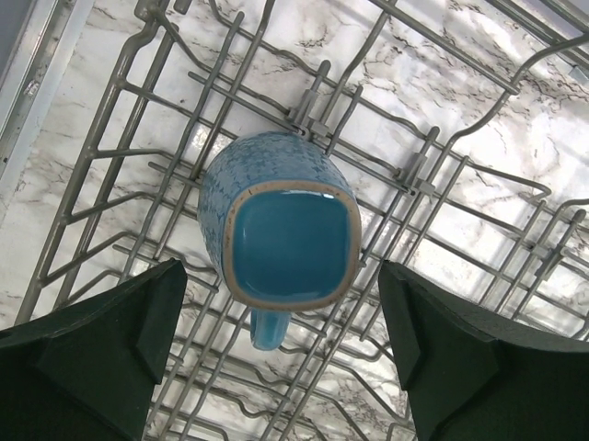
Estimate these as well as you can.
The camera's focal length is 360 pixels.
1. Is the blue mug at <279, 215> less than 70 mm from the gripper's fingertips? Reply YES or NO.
YES
